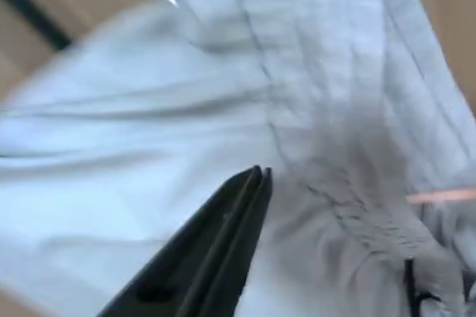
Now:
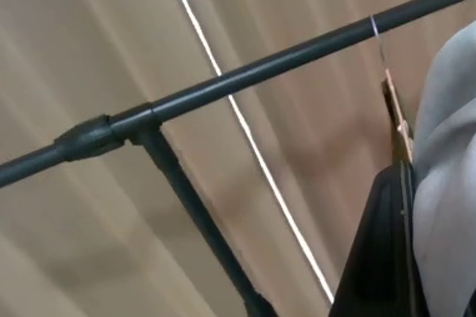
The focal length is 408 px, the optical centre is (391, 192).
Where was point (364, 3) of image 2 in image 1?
out of view
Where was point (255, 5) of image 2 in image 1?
out of view
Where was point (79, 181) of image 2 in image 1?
out of view
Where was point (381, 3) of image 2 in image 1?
out of view
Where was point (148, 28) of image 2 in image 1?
out of view
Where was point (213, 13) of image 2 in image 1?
out of view
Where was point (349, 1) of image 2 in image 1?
out of view
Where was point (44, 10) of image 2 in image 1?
out of view
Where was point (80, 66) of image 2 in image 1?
out of view
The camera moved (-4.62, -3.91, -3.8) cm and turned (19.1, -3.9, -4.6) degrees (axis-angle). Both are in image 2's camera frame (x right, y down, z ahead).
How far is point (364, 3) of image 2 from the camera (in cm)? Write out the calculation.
Same point in image 1: out of view, so can't triangulate
Depth by eye: about 69.0 cm
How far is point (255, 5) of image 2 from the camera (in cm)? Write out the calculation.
Same point in image 1: out of view, so can't triangulate
Depth by eye: about 61.9 cm
